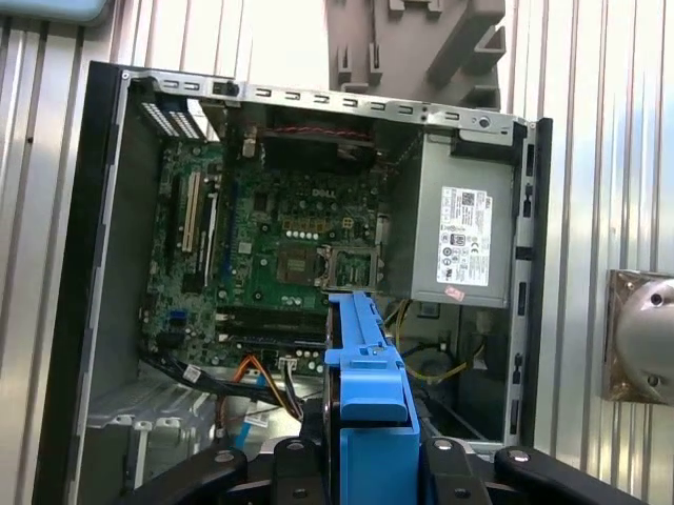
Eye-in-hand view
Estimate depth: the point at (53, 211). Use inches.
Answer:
18.3 inches.
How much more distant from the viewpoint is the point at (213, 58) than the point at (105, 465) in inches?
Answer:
4.0 inches.
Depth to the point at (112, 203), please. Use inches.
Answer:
12.1 inches.
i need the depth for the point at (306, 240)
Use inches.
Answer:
18.4 inches.
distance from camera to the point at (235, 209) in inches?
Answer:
18.3 inches.
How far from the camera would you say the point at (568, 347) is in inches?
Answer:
19.8 inches.
